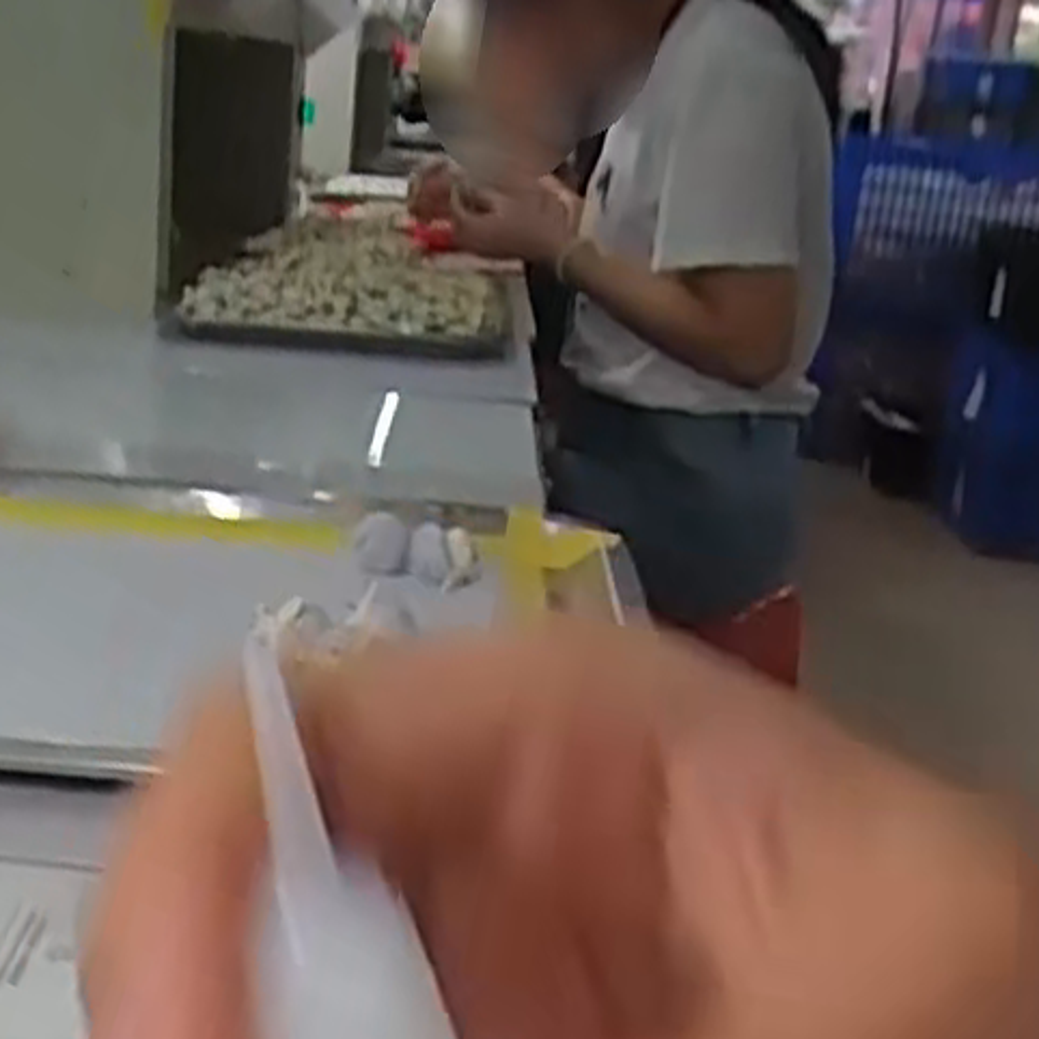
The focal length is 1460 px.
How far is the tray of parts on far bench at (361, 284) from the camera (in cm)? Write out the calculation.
Endpoints: (183, 286), (509, 311)
Actual span ≈ 26.2 cm
Span in pixels = sqrt((509 - 183)^2 + (311 - 286)^2) = 327 px
Distance = focal length * actual span / span in pixels = 1460 * 26.2 / 327 = 117.0 cm
